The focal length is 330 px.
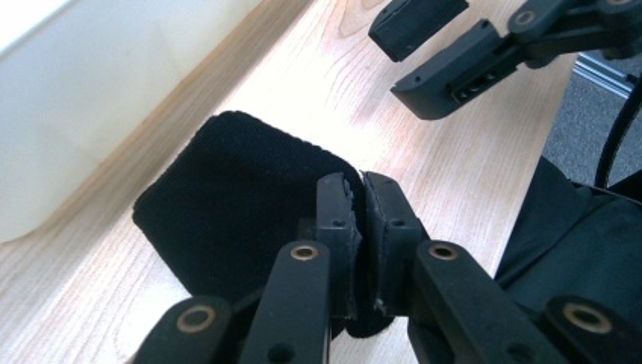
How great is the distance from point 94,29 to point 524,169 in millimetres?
207

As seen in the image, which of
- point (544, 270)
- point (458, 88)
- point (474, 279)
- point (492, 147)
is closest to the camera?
point (474, 279)

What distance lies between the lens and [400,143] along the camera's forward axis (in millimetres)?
179

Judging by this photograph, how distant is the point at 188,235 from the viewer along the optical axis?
3.87 inches

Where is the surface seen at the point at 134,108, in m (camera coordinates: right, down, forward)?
(-0.087, -0.034, 0.152)

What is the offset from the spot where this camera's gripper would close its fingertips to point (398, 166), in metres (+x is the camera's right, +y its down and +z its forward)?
(0.032, -0.016, 0.061)

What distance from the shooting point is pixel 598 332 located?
0.052m

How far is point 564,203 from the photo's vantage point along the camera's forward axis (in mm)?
244

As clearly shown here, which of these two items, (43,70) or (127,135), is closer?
(43,70)

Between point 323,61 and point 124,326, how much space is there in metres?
0.165

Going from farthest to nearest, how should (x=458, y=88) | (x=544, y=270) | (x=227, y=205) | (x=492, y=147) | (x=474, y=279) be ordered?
(x=544, y=270), (x=492, y=147), (x=458, y=88), (x=227, y=205), (x=474, y=279)

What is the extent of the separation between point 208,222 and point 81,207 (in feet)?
0.315

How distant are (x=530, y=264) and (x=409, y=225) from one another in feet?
0.660

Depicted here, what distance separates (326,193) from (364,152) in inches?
3.58

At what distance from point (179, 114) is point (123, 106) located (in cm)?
3.0

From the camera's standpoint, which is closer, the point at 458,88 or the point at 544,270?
the point at 458,88

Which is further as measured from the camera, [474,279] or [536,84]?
[536,84]

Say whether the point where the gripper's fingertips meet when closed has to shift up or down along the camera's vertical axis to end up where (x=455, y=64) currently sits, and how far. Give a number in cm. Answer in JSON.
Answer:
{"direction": "up", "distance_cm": 4.8}

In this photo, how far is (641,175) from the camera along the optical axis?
13.56 inches

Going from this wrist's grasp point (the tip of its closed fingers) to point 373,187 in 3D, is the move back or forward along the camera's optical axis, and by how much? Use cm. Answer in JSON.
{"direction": "back", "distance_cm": 2.0}

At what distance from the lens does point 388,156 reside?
17.5 centimetres

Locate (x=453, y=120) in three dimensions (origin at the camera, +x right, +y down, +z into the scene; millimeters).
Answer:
(75, -35, 186)

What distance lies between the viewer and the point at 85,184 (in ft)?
0.509

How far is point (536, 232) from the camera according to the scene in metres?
0.232

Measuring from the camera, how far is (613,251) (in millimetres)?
225

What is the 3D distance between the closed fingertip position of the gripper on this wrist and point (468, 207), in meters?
0.088

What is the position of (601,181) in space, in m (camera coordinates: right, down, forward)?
(0.272, -0.001, 0.316)
